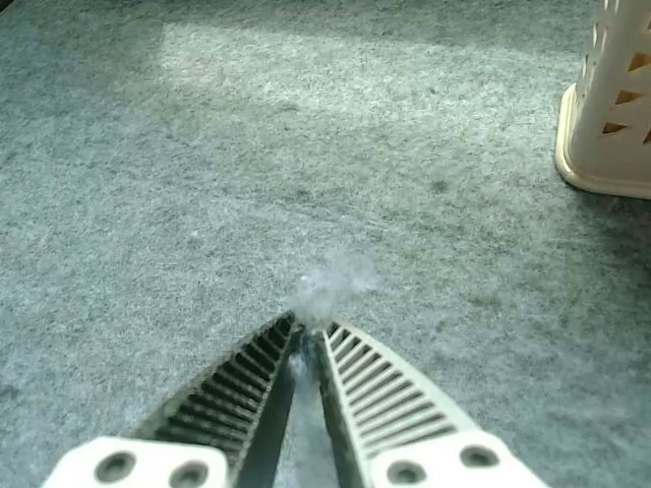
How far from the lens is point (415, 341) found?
0.18m

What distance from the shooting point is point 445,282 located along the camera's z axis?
19.5cm

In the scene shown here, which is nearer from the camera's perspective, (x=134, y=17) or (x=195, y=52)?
(x=195, y=52)

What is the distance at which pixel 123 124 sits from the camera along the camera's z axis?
0.29 metres

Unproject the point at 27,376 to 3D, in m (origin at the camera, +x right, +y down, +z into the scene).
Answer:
(-0.134, 0.060, 0.207)

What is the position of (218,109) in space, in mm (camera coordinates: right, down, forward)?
(-66, -83, 283)

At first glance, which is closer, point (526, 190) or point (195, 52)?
point (526, 190)

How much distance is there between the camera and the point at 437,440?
7.6cm

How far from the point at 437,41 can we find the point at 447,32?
10 mm

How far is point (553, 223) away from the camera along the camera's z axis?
0.20 meters

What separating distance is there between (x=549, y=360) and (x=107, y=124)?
28.2cm

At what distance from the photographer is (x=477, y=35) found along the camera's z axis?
0.28 meters

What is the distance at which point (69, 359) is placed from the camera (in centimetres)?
20.8

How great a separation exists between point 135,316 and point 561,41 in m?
0.27

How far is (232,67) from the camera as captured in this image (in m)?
0.30

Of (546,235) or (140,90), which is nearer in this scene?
(546,235)

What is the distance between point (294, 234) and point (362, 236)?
0.03 m

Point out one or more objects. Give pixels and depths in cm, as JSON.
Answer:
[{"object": "carpet", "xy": [204, 153], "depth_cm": 26.5}]
